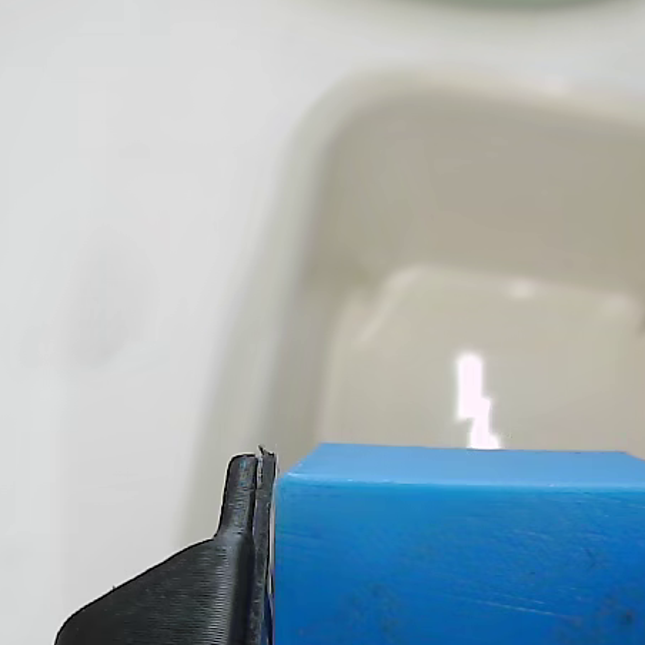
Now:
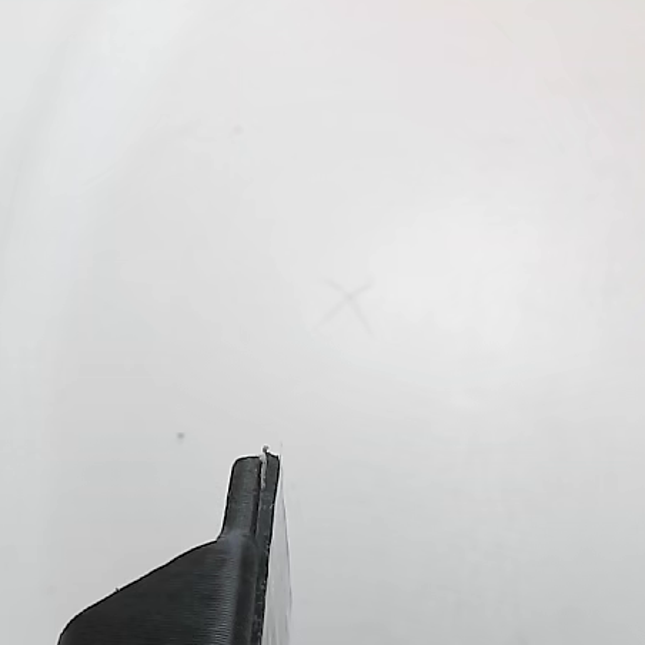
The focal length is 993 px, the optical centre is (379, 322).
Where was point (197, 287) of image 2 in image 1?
out of view
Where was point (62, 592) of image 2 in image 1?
out of view
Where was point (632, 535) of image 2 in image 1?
out of view
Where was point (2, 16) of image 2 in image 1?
out of view
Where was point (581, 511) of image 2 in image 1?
out of view
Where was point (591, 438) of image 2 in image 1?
out of view
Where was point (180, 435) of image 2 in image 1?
out of view
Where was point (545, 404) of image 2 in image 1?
out of view
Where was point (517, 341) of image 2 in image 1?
out of view
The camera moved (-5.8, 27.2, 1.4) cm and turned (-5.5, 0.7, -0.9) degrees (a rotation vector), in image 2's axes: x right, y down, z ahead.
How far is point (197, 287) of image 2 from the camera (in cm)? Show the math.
Match in image 1: out of view, so can't triangulate
Depth ≈ 28.8 cm
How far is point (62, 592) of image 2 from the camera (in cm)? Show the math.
Match in image 1: out of view, so can't triangulate
Depth ≈ 24.8 cm
